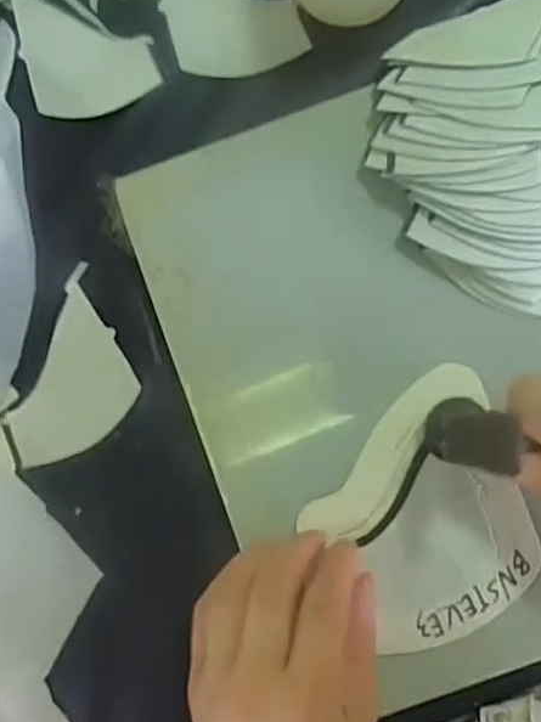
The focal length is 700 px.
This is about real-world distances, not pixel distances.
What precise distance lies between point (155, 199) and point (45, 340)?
0.306ft

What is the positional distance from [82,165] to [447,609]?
28.8 cm

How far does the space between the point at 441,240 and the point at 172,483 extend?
0.185 meters

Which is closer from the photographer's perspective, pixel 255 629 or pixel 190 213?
pixel 255 629

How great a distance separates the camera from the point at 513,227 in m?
0.310

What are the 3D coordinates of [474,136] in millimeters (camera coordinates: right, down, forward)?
(93, -102, 307)

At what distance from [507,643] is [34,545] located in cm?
23.1

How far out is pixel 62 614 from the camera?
1.032 feet

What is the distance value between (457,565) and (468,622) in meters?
0.026

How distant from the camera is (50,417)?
1.204ft

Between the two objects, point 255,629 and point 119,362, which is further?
point 119,362

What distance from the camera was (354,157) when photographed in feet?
1.115

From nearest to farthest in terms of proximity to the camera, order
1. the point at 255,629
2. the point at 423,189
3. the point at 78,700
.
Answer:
1. the point at 255,629
2. the point at 423,189
3. the point at 78,700

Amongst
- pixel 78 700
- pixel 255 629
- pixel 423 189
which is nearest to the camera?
pixel 255 629

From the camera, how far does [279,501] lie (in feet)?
1.090

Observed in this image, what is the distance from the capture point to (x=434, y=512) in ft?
1.072

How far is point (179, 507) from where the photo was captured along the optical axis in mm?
370

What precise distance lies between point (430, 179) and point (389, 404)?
0.108 meters

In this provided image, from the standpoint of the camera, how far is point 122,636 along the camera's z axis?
36.3 cm

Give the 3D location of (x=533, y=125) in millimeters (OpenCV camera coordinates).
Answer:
(118, -105, 300)

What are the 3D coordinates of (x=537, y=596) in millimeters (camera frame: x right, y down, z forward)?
(132, 115, 336)

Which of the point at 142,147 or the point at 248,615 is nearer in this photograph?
the point at 248,615

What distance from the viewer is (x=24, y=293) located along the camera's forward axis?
0.358 meters
